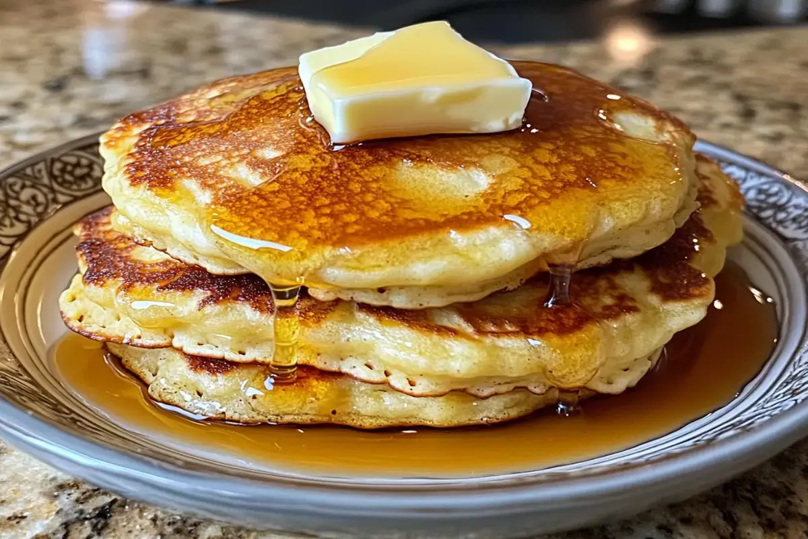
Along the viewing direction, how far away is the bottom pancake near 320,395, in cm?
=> 23.9 cm
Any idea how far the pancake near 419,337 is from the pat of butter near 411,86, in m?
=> 0.052 m
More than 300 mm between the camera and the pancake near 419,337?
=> no
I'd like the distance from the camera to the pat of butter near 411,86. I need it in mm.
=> 245 mm
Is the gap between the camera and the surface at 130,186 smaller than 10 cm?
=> no
